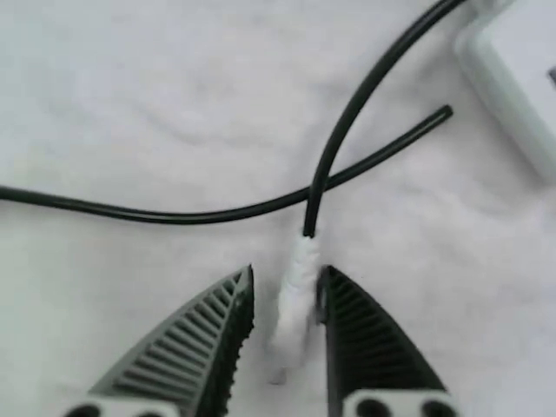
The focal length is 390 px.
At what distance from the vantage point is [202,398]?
8.0 cm

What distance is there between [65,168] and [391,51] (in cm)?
10.0

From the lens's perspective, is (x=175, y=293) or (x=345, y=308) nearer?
(x=345, y=308)

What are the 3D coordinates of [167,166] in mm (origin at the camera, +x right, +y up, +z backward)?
(-33, 13, -118)

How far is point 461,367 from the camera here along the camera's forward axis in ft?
0.44

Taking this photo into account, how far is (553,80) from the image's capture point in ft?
0.27

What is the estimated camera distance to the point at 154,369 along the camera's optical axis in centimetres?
8.7

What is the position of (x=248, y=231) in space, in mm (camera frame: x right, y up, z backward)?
(-10, -7, -123)

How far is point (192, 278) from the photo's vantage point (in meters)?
0.13

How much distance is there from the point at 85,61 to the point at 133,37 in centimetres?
1.6

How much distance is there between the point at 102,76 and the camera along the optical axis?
11.0 cm

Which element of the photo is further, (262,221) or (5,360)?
(5,360)

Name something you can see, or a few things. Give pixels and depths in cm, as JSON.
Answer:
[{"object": "slim white plug", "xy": [296, 296], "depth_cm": 12.2}]

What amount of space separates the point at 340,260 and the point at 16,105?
0.352 feet

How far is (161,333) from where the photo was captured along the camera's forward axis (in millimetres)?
96

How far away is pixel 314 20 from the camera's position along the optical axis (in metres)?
0.10

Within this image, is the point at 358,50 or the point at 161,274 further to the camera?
the point at 161,274

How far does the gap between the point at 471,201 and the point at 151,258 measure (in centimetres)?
10.1
